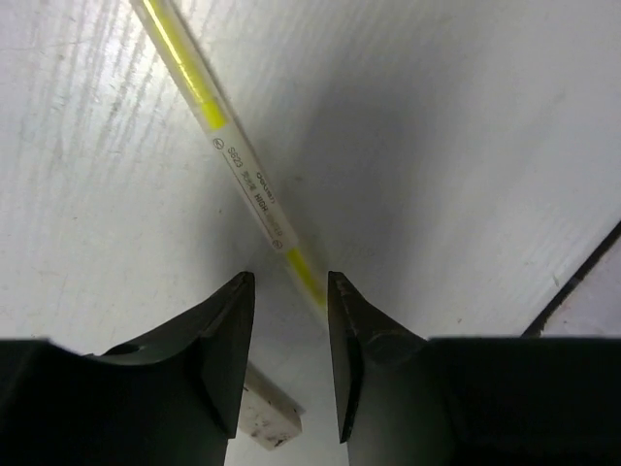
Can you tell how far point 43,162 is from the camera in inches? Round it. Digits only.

5

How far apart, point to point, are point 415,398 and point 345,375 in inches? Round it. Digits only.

2

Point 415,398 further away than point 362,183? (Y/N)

N

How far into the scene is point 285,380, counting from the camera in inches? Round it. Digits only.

7

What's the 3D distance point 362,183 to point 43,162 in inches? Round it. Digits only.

4

